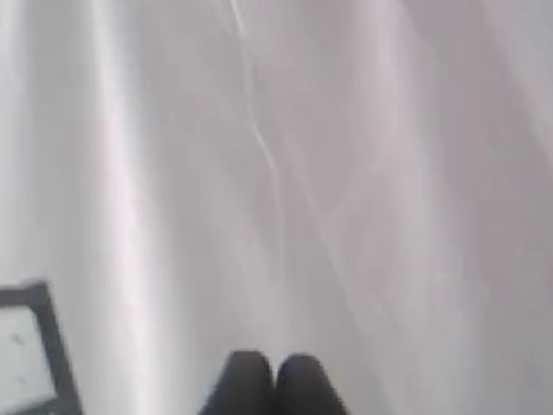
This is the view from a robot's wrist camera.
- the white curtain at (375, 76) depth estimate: 66.8 centimetres.
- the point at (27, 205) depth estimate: 73.3 centimetres.
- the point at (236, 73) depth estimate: 70.7 centimetres.
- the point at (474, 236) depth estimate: 64.2 centimetres.
